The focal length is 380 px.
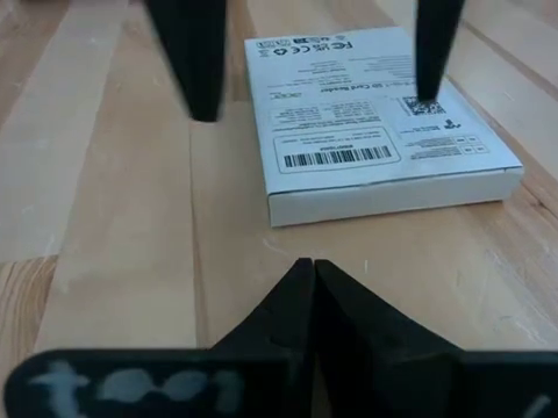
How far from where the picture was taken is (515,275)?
12.7 centimetres

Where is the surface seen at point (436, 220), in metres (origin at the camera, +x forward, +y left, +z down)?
(0.143, -0.060, 0.004)

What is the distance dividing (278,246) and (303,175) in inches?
1.09

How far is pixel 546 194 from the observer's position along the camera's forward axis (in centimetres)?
15.4

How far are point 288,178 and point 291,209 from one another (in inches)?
0.44

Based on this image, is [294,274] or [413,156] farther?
[413,156]

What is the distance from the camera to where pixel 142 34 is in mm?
268

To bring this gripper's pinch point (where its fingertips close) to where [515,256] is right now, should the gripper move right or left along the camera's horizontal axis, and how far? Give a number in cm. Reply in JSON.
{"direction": "right", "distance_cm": 7.3}

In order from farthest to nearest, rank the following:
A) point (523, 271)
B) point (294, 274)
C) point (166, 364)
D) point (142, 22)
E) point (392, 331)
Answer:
point (142, 22) → point (523, 271) → point (294, 274) → point (392, 331) → point (166, 364)

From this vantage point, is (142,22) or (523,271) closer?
(523,271)

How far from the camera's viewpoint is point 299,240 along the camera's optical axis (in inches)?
5.54

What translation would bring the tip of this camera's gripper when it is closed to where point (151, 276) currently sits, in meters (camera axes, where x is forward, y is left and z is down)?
(0.022, 0.056, 0.003)

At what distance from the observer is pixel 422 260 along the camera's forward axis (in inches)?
5.08

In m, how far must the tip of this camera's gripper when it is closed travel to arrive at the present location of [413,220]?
0.055

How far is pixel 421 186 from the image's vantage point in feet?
0.445

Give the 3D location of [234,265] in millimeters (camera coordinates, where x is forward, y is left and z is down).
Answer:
(134, 16, 20)

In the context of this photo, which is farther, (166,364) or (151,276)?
(151,276)

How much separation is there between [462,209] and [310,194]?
0.063m

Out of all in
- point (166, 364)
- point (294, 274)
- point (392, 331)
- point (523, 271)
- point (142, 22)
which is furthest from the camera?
point (142, 22)

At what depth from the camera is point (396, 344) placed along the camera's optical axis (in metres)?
0.060

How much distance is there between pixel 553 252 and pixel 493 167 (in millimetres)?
38

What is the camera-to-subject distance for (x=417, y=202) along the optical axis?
14.1 centimetres

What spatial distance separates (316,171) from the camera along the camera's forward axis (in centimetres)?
13.6

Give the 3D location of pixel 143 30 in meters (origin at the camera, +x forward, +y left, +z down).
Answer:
(0.272, 0.098, -0.129)

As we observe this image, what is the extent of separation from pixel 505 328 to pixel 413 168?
59 mm

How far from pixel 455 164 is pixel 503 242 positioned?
3.4cm

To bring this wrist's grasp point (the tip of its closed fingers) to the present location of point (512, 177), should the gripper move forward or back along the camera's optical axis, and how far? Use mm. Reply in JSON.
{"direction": "forward", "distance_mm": 29}
